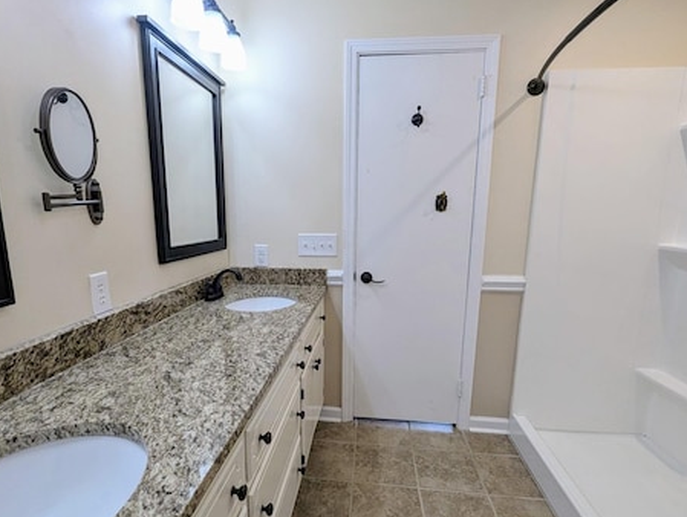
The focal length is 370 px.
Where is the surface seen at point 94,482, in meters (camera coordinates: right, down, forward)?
(-0.49, 0.44, 0.66)

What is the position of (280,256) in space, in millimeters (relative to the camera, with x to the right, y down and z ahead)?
(-384, -3, 2186)

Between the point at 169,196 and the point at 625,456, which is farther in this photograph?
the point at 625,456

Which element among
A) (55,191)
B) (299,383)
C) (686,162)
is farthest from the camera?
(686,162)

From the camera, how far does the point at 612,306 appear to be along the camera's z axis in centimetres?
203

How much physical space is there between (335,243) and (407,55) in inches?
41.1

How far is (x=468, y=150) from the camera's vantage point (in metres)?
2.05

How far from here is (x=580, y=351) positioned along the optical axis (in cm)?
208

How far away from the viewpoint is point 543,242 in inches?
80.1

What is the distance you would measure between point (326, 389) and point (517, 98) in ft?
6.39

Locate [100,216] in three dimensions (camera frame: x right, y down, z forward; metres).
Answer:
(-0.78, -0.13, 1.15)

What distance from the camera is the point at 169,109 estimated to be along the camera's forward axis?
61.7 inches

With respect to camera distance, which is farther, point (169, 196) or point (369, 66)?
point (369, 66)

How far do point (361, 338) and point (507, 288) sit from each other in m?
0.87

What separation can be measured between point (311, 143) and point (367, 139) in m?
0.31

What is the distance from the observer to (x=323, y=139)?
2097 millimetres

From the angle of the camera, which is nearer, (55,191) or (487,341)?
(55,191)

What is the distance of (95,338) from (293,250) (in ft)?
4.05

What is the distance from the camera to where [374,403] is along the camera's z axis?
7.40ft

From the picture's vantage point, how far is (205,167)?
1899 mm

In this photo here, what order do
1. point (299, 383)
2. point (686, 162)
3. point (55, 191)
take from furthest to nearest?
point (686, 162) > point (299, 383) > point (55, 191)

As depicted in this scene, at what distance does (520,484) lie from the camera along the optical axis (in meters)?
1.80

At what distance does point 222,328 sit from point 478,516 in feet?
4.60
